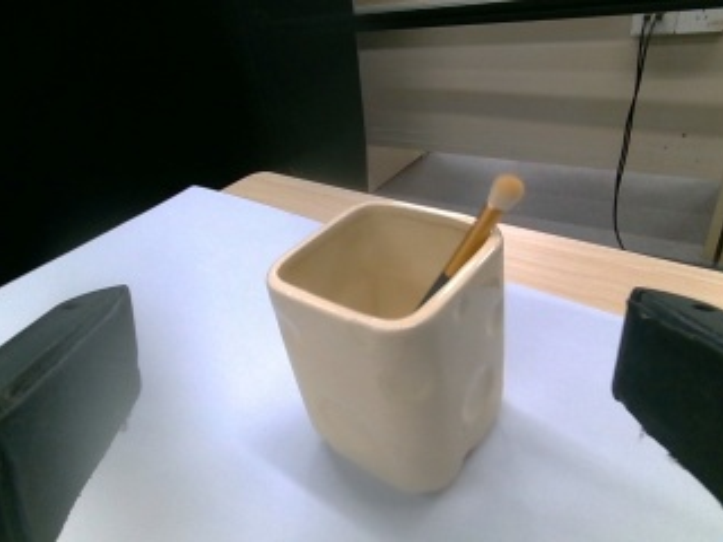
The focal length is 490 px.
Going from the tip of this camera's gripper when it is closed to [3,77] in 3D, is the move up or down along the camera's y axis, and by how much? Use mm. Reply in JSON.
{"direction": "up", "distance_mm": 335}

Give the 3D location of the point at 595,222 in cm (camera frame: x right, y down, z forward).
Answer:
(71.5, -14.9, 155.2)

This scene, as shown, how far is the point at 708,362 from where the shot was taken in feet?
0.239

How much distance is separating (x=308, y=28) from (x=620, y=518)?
119.9 centimetres

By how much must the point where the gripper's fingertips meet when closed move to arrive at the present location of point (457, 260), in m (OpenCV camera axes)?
(0.039, -0.011, 0.097)

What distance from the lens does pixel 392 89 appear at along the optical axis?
5.298 feet

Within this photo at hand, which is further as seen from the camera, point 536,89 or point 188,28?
point 536,89

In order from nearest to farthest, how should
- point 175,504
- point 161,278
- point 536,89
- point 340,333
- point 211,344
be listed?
point 340,333, point 175,504, point 211,344, point 161,278, point 536,89

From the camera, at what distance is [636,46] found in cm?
115.3

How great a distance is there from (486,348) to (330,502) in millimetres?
107

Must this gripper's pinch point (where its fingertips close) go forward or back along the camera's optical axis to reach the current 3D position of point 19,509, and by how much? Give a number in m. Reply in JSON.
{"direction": "back", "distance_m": 0.057}

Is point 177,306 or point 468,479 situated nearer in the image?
point 468,479

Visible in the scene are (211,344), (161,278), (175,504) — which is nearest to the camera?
(175,504)

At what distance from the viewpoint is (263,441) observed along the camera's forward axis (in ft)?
0.893

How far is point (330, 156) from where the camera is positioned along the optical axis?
135.9 cm

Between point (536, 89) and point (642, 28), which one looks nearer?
point (642, 28)

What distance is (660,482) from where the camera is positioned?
224 millimetres

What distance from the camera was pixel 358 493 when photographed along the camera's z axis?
0.786 ft

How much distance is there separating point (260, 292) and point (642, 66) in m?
1.169

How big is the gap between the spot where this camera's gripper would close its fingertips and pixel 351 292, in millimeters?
149

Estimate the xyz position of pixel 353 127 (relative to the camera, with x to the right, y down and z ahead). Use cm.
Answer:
(-2.4, -39.8, 136.3)

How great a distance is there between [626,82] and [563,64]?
0.154 meters

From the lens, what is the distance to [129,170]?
991 mm

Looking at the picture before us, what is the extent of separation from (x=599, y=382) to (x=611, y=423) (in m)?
0.027

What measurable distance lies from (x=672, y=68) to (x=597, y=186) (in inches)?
23.37

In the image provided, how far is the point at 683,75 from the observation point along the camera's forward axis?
1.139 m

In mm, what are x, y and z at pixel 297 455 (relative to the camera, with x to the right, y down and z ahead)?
(-35, 99, 262)
